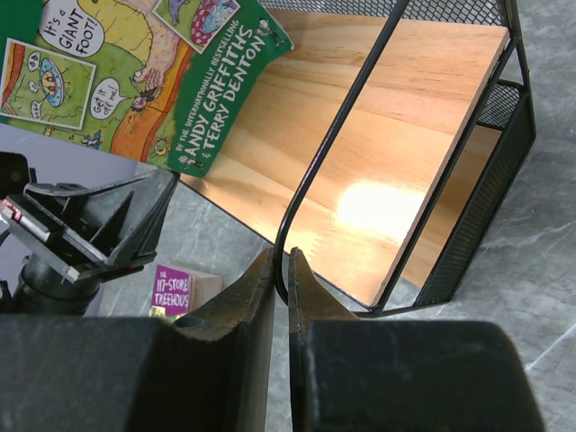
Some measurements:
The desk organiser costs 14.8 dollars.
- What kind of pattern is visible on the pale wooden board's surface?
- grain
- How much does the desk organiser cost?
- The desk organiser costs 14.8 dollars.
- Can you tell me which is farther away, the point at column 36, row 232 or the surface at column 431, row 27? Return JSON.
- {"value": "point at column 36, row 232"}
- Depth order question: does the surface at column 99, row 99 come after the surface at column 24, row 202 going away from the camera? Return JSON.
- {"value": false}
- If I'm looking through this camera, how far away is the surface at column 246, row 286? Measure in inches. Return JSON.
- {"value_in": 3.9}
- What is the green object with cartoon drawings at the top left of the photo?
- a children's book
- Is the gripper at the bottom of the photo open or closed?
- The gripper looks closed, or very nearly so.
